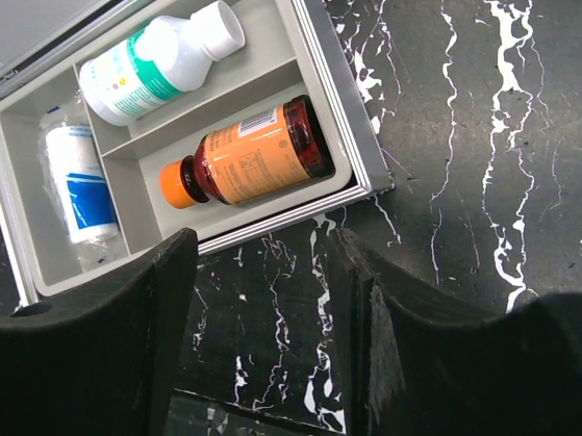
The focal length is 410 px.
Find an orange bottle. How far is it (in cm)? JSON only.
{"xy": [275, 150], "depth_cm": 20.5}
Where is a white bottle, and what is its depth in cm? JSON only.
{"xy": [161, 63], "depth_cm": 23.0}
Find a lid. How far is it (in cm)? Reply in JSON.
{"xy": [10, 6], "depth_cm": 28.2}
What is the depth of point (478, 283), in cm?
28.4
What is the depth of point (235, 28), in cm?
23.4
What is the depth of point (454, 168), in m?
0.288
